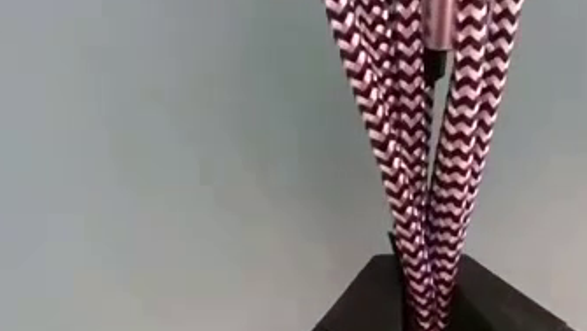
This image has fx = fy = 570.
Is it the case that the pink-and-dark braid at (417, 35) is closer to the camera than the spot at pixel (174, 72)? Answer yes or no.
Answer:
yes
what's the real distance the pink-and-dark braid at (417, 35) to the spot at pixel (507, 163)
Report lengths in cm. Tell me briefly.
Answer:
Roughly 6.0 centimeters in a straight line.
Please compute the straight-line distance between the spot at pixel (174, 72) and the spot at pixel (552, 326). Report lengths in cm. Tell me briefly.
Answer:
I get 10.0 centimeters.
